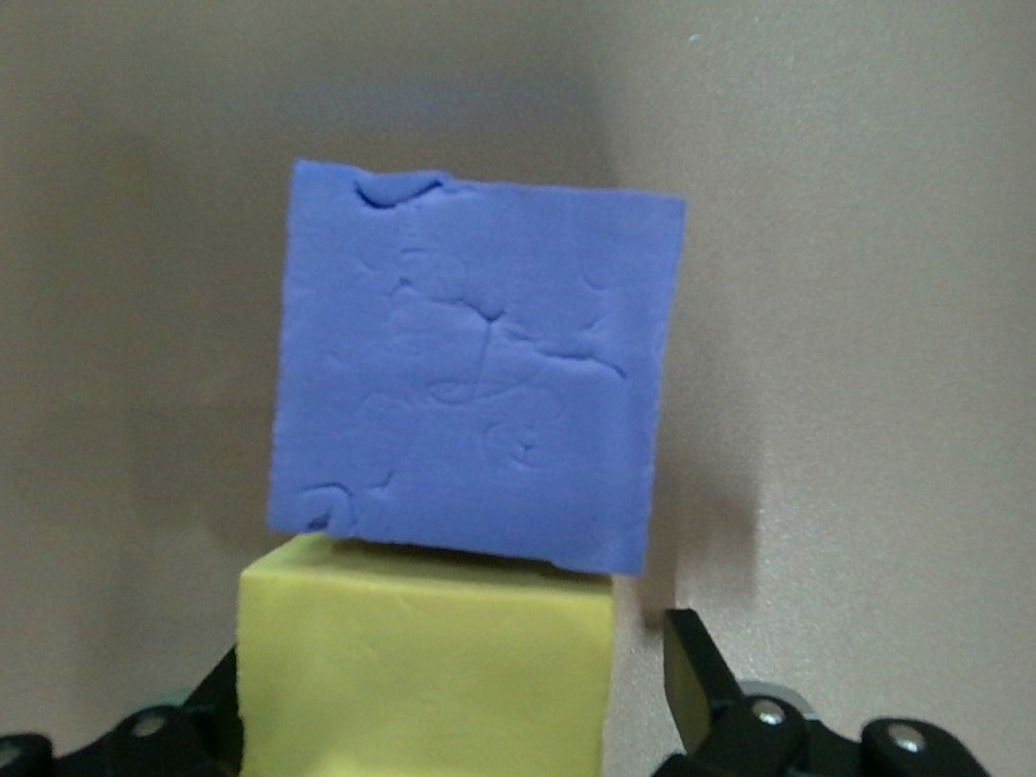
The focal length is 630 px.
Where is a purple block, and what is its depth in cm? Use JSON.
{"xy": [473, 335], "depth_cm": 9.6}
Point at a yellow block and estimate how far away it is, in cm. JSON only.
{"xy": [394, 662], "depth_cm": 10.2}
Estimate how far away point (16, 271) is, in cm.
16.5
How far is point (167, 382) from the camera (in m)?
0.163
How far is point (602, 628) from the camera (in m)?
0.098
